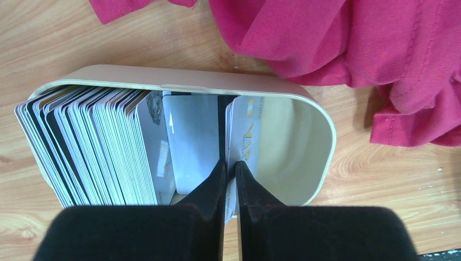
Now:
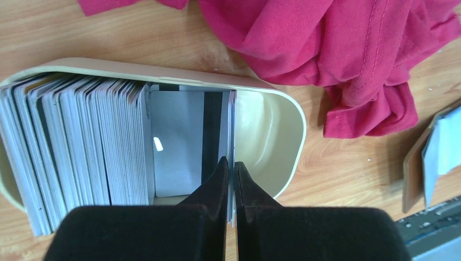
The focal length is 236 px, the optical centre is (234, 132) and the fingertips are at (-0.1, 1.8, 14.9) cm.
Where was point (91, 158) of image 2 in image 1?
[102, 163]
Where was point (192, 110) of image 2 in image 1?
[206, 114]
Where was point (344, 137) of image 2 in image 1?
[397, 145]
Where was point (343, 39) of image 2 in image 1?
[376, 32]
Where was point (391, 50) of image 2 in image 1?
[452, 44]
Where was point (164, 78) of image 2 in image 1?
[167, 85]
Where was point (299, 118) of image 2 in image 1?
[327, 125]
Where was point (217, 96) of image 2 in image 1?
[230, 99]
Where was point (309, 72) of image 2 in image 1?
[338, 72]
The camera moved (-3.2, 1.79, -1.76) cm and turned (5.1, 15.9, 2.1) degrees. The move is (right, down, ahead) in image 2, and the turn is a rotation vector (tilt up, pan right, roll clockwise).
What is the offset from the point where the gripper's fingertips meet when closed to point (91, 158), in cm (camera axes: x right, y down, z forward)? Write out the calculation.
Same point in image 1: (102, 163)
Lens distortion: small
Corrected for the turn = (102, 163) rotated by (-5.1, -15.9, -2.1) degrees = (-5, 202)
Shift in x = -5 − 91 = -96 px
Pixels from centre = -5 − 234 = -239 px
Depth = (focal length × move right − pixels from centre × move ahead) / shift = (236 × (-3.2) − (-239) × (-1.76)) / (-96) = (-755.2 − 420.64) / (-96) = -1175.84 / (-96) = 12.2 cm
Right of the camera = (x − centre x) × depth / focal length = (91 − 234) × 12.2 / 236 = -7.4 cm
Down from the camera = (y − centre y) × depth / focal length = (158 − 132) × 12.2 / 236 = 1.3 cm
From the fingertips = (right, down, depth) − fingertips = (-7.4, 1.3, 12.2) − (-0.1, 1.8, 14.9) = (-7.3, -0.5, -2.7) cm
Between the fingers? no
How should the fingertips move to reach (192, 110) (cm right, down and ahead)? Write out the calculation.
Same point in image 1: (206, 114)
Lens distortion: small
Corrected for the turn = (206, 114) rotated by (-5.1, -15.9, -2.1) degrees = (135, 137)
Shift in x = 135 − 192 = -57 px
Pixels from centre = 135 − 234 = -99 px
Depth = (focal length × move right − pixels from centre × move ahead) / shift = (236 × (-3.2) − (-99) × (-1.76)) / (-57) = (-755.2 − 174.24) / (-57) = -929.44 / (-57) = 16.3 cm
Right of the camera = (x − centre x) × depth / focal length = (192 − 234) × 16.3 / 236 = -2.9 cm
Down from the camera = (y − centre y) × depth / focal length = (110 − 132) × 16.3 / 236 = -1.5 cm
From the fingertips = (right, down, depth) − fingertips = (-2.9, -1.5, 16.3) − (-0.1, 1.8, 14.9) = (-2.8, -3.3, 1.4) cm
Between the fingers? no
